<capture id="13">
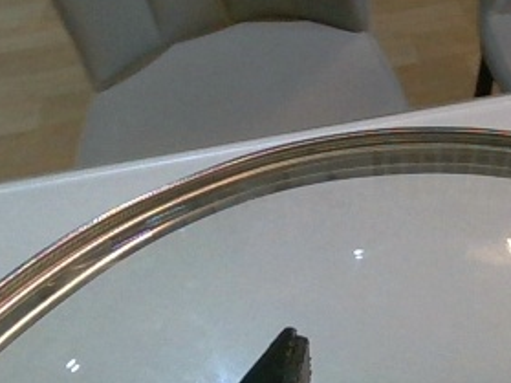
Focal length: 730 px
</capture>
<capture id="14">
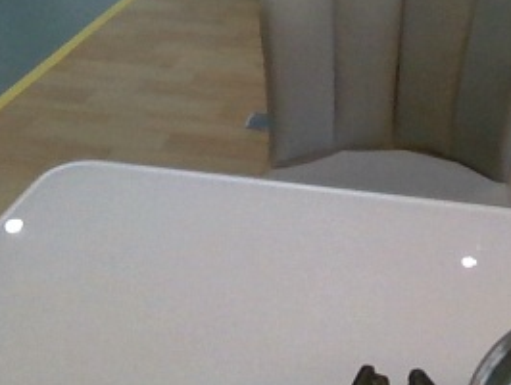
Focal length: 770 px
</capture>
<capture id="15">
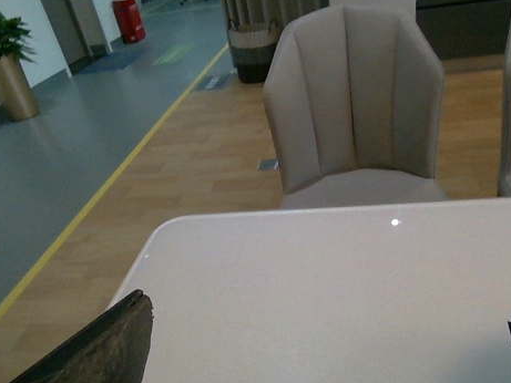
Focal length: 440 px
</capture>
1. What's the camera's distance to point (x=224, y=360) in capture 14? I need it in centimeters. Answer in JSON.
{"result_cm": 58.5}
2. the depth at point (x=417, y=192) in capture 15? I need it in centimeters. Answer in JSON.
{"result_cm": 120.2}
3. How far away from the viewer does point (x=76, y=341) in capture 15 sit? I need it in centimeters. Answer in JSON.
{"result_cm": 8.1}
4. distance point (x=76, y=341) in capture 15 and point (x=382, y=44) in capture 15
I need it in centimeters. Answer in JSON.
{"result_cm": 127.3}
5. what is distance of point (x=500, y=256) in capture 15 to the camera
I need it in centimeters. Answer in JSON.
{"result_cm": 52.8}
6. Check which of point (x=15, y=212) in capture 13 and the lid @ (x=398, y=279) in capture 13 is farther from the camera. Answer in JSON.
{"result": "point (x=15, y=212) in capture 13"}
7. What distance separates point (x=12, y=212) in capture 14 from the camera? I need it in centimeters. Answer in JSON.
{"result_cm": 77.1}
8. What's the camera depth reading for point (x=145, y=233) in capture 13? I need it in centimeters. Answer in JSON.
{"result_cm": 17.4}
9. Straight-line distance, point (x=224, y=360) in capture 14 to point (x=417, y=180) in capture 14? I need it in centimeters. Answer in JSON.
{"result_cm": 87.2}
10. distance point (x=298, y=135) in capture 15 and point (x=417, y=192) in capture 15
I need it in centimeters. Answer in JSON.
{"result_cm": 37.2}
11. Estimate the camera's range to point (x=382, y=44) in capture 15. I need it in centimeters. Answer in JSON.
{"result_cm": 121.5}
